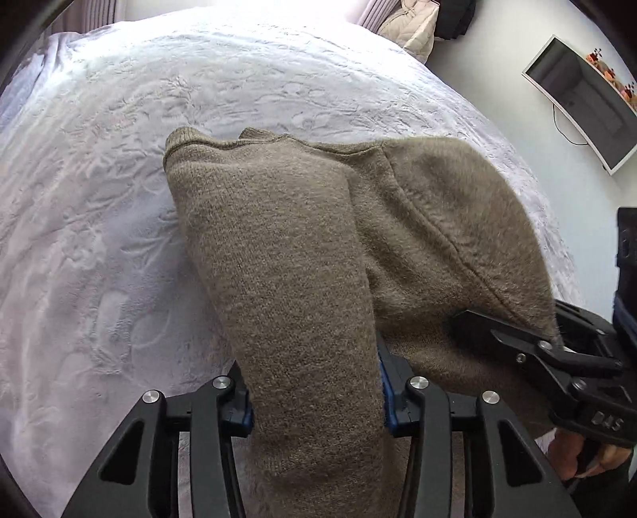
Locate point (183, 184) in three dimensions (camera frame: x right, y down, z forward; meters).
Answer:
(-0.068, -0.044, 0.104)

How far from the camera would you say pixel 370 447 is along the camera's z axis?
6.9cm

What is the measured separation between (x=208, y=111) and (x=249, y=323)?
248mm

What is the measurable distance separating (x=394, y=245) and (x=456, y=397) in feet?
0.305

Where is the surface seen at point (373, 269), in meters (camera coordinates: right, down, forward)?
(0.030, -0.001, 0.138)

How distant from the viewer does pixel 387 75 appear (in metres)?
0.396

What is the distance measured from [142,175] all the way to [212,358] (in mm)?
161

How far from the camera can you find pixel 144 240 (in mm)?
136

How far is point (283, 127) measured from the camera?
0.223m

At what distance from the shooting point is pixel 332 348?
0.082 meters

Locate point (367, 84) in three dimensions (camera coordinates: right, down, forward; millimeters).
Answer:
(78, -312, 318)

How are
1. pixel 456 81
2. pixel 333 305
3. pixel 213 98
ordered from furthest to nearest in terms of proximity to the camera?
1. pixel 456 81
2. pixel 213 98
3. pixel 333 305

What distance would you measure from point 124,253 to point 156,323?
0.194 ft

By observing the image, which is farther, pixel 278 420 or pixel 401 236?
pixel 401 236

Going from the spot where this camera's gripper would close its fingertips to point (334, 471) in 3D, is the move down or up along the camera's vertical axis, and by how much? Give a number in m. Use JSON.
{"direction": "down", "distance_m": 0.034}

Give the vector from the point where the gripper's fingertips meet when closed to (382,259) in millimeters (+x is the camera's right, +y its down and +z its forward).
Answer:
(36, -42, 10)

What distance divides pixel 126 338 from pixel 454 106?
2.287ft

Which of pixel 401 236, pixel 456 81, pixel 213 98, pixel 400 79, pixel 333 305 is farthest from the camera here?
pixel 456 81

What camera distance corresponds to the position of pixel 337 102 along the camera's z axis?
0.270 m

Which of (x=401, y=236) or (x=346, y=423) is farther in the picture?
(x=401, y=236)

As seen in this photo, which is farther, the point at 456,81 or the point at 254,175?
the point at 456,81

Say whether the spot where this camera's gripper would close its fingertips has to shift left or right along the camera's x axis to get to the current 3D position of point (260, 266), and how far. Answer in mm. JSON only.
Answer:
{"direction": "left", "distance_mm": 22}

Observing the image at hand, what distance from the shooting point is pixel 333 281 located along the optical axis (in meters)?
0.093

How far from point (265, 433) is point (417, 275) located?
10.9 cm

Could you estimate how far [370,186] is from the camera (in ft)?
0.534

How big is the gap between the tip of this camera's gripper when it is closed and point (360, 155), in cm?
13.2

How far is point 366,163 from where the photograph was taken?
169 mm
